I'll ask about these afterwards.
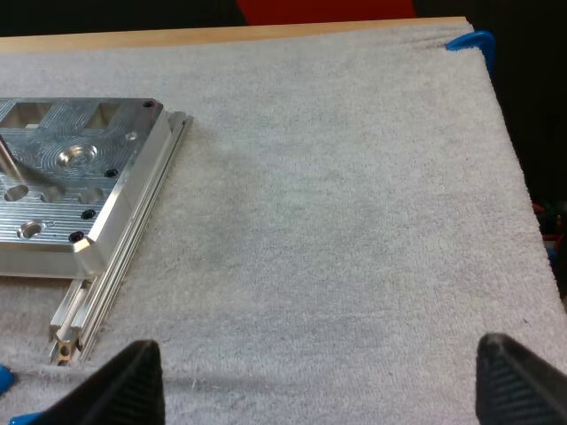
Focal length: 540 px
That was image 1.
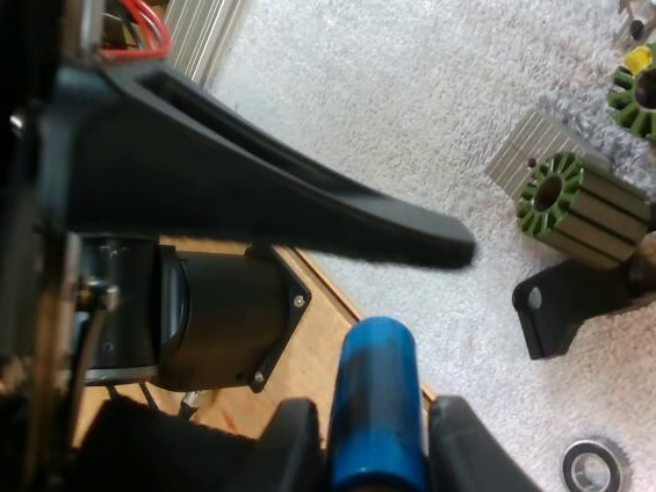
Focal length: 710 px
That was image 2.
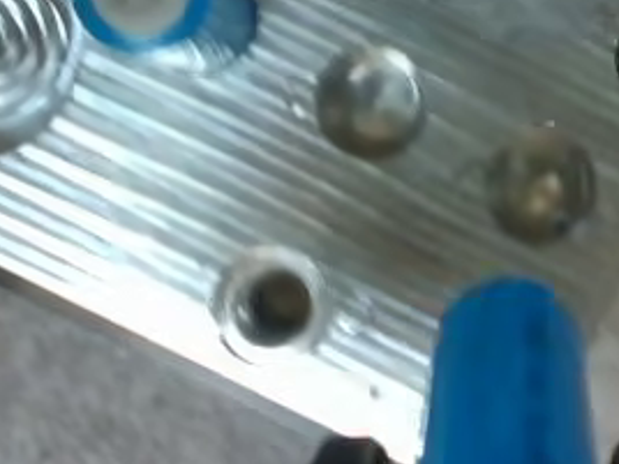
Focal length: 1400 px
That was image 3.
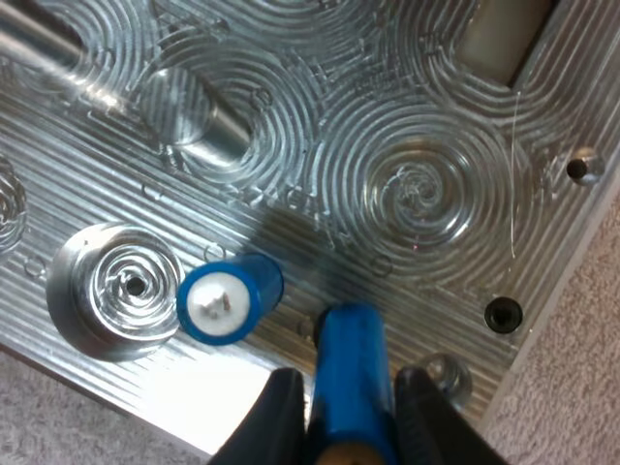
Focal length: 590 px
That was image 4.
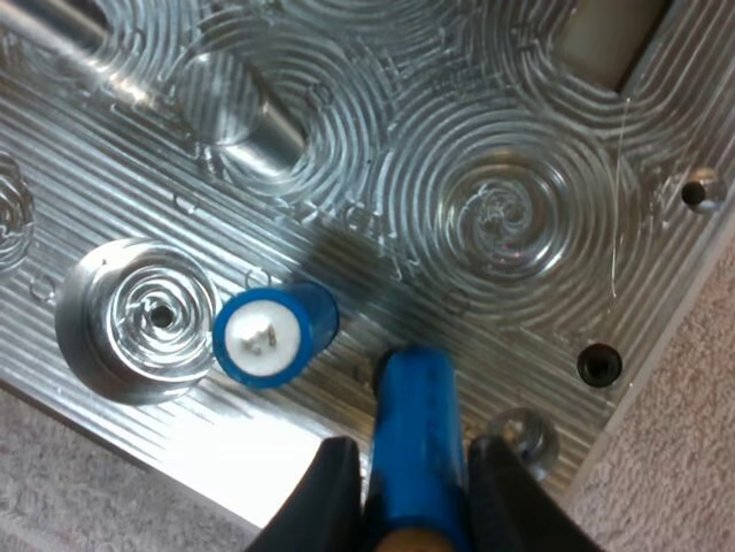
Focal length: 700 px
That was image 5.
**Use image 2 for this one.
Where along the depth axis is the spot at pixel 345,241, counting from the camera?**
About 12.8 cm.

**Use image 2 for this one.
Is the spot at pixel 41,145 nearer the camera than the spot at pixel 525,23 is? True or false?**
True.

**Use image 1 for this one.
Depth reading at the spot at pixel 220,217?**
About 46.6 cm.

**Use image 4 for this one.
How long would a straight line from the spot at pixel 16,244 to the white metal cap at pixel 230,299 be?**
About 8.6 cm.

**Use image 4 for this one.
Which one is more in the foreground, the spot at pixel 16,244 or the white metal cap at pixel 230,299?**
The white metal cap at pixel 230,299.

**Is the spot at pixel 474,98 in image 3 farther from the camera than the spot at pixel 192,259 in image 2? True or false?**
False.

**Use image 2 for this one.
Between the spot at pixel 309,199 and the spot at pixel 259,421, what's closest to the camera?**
The spot at pixel 309,199.

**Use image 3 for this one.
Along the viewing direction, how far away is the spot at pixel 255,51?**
About 22.8 cm.

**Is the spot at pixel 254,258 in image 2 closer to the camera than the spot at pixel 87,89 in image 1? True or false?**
True.

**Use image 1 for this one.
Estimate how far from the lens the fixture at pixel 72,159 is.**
About 44.7 cm.

